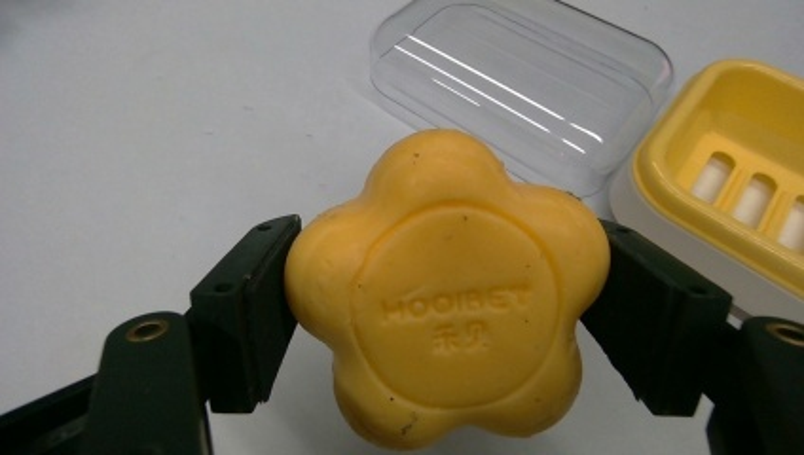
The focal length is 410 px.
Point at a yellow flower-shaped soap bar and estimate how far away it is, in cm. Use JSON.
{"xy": [448, 270], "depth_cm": 6.7}
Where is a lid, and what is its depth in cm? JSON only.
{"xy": [537, 78], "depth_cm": 21.4}
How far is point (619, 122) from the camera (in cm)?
19.9
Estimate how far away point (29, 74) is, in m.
0.210
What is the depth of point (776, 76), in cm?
16.5
